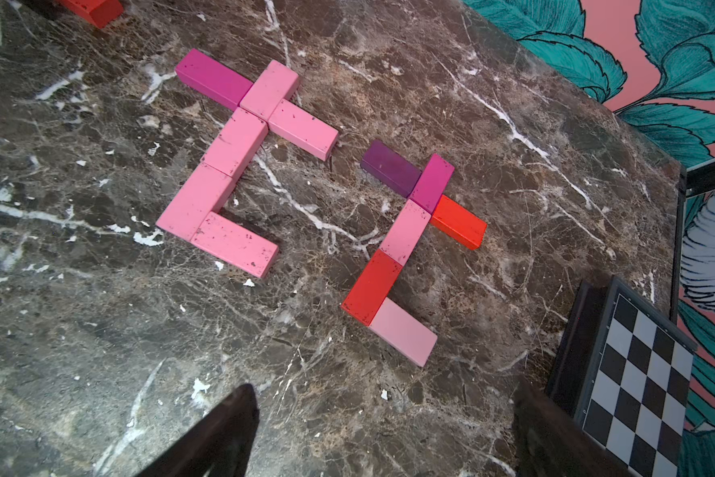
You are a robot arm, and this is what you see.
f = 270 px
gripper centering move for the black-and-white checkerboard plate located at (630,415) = Right 238 mm; down 170 mm.
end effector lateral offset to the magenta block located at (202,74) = Left 169 mm.
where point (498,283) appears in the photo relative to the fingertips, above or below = Above.
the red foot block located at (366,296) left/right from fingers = Left 17 mm.
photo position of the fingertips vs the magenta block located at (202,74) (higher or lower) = Lower.
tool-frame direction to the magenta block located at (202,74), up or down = Up.
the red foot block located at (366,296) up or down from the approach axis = Down.
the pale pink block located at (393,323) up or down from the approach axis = Down.
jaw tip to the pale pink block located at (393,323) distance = 152 mm.
